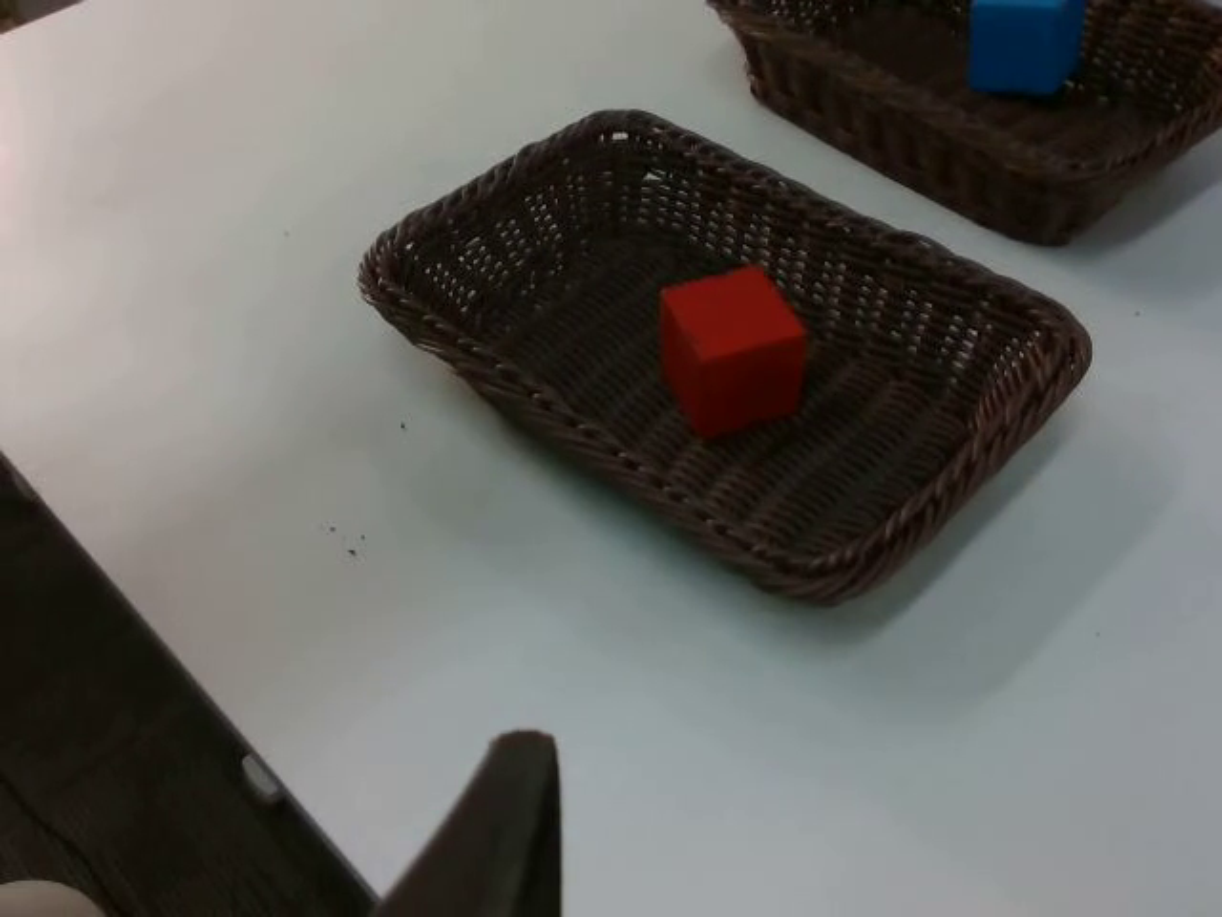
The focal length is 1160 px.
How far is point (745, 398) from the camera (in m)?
0.51
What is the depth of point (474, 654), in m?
0.47
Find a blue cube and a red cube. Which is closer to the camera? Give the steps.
Blue cube: pixel (1026, 42), depth ≈ 65.7 cm
Red cube: pixel (730, 348), depth ≈ 49.0 cm
Comparison: 49.0 < 65.7
Closer: red cube
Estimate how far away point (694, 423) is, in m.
0.52
